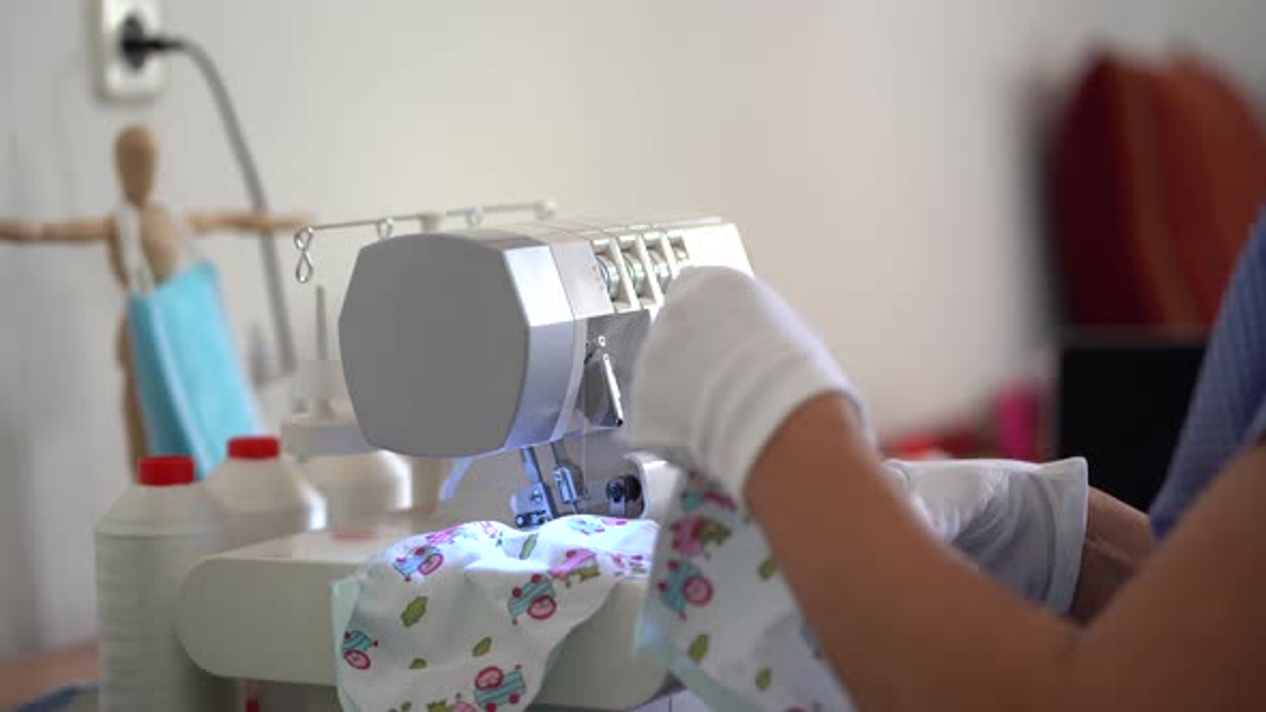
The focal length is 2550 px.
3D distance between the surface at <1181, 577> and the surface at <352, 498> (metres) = 0.6
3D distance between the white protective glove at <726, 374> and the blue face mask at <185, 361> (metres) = 0.6
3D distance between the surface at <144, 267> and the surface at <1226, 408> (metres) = 0.8
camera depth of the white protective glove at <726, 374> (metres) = 1.1
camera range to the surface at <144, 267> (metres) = 1.7
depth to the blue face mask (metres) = 1.7
